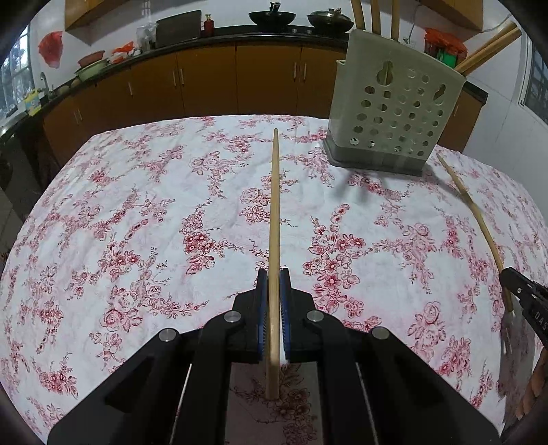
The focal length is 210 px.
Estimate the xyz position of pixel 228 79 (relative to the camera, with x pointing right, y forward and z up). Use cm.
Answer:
(-27.5, 107.0, 88.1)

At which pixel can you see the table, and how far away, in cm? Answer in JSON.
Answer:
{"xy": [136, 205], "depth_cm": 17.0}

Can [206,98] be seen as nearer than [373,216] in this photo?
No

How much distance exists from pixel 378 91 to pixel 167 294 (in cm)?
23.4

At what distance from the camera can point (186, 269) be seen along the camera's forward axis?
0.438 feet

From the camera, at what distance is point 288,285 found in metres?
0.10

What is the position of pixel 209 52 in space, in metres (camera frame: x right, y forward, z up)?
(-0.381, 0.918, 1.015)

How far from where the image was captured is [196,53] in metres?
0.91

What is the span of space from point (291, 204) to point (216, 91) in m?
1.31

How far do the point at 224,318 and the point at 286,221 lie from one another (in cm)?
9.9

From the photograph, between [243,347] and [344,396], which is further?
[243,347]

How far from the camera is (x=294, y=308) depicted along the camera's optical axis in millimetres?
86

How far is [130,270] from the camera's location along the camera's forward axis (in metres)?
0.13

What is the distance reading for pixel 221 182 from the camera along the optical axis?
191 mm

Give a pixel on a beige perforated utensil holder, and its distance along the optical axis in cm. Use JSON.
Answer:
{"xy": [393, 106], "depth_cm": 15.5}

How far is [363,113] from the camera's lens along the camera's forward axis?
166 mm

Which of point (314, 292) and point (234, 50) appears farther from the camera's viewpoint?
point (234, 50)

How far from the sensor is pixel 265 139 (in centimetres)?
24.5

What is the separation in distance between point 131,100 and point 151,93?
19.7 cm

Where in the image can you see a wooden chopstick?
(274,205)
